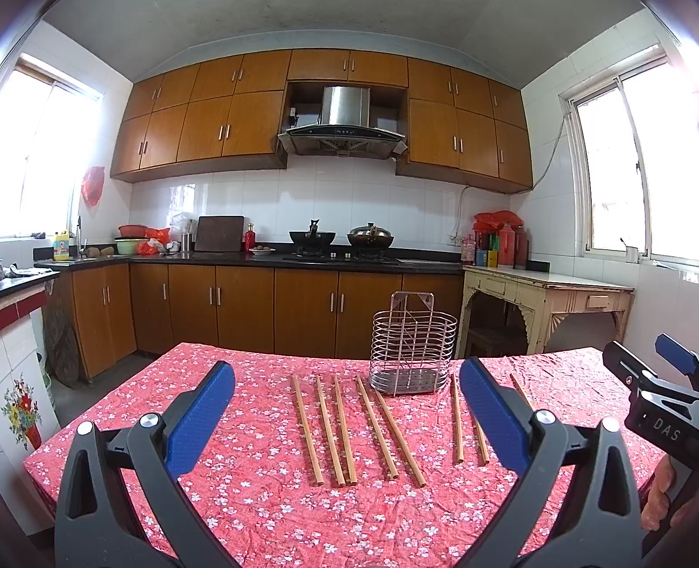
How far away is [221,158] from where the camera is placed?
162.2 cm

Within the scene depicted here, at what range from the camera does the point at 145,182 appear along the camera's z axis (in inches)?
74.45

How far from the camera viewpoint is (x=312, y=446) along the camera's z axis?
0.283 m

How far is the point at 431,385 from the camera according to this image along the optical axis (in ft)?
1.455

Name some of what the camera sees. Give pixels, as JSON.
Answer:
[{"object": "basket", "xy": [412, 349]}]

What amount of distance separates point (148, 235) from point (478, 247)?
272.1 centimetres

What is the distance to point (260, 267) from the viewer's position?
4.944ft

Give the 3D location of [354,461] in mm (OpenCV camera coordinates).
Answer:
(6, 207, 267)

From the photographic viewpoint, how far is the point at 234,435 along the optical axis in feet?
0.939

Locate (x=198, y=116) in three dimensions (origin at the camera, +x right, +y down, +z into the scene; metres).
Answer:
(-1.130, -1.254, 1.516)

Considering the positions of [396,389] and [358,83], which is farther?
[358,83]

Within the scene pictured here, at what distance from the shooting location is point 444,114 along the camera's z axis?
5.329 ft

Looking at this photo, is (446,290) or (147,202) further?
(147,202)

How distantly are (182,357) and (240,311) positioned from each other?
3.649 feet

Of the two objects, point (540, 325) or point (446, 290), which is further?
point (446, 290)

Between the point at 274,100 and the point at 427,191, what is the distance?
1385 millimetres

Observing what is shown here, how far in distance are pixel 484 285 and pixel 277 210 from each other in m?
1.567

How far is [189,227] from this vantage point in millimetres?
1921
